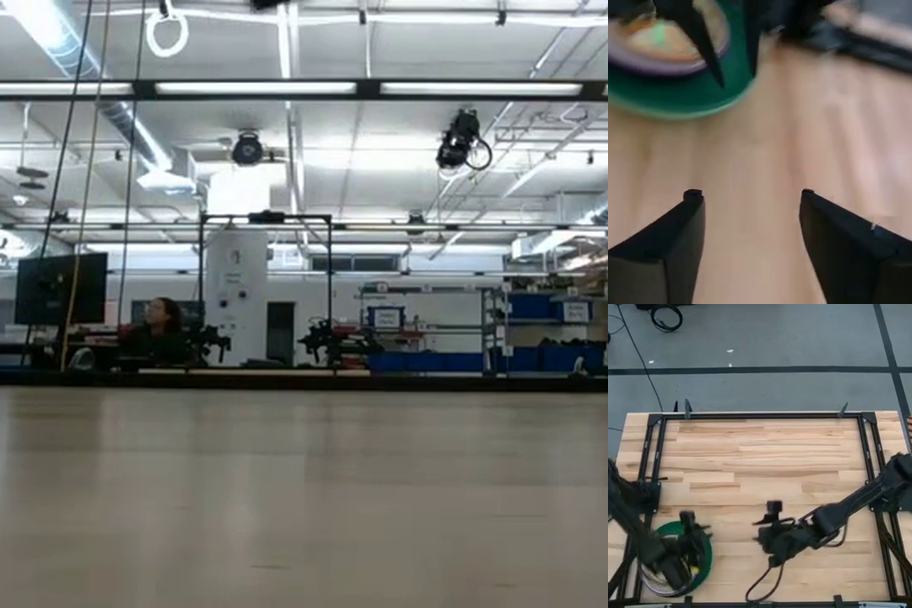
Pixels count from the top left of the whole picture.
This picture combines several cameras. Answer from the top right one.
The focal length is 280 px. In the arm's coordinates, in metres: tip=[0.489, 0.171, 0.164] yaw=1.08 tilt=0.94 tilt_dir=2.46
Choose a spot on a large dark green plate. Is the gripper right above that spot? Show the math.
Large dark green plate: at (657, 94)
Where the gripper would land: (690, 270)
Gap right in the picture ≈ -0.057 m
Gap up in the picture ≈ 0.172 m
Picture right, in the arm's axes = (cos(yaw), sin(yaw)) = (cos(1.08), sin(1.08)) = (0.471, 0.882)
Picture up, in the arm's axes = (-sin(yaw), cos(yaw)) = (-0.882, 0.471)
Move = gap right × picture right + gap up × picture up = -0.057 × (0.471, 0.882) + 0.172 × (-0.882, 0.471) = (-0.179, 0.031) m
Goal = tip + move = (0.489, 0.171) + (-0.179, 0.031) = (0.310, 0.202) m
Length of the move = √((-0.179)² + 0.031²) = 0.182 m
Lined up (within 0.02 m)? 0.182 ≥ 0.02, so no
